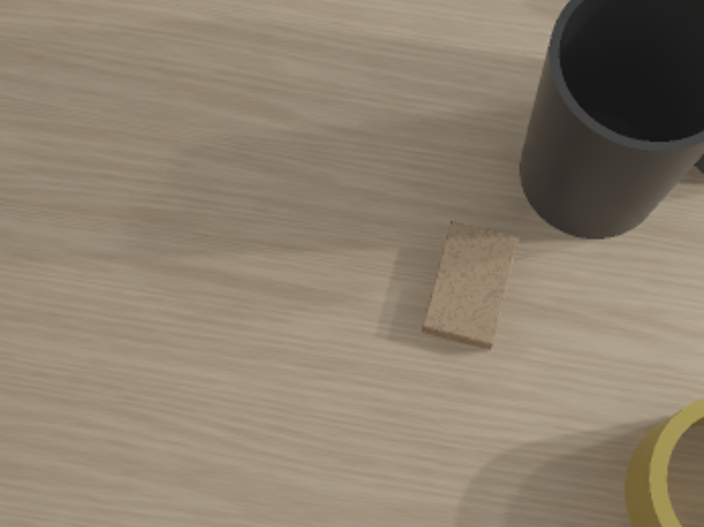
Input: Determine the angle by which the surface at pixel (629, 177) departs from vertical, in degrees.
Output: about 2 degrees
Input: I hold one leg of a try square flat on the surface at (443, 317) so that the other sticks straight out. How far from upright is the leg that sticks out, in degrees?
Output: about 1 degree
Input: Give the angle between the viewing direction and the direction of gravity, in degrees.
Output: about 19 degrees
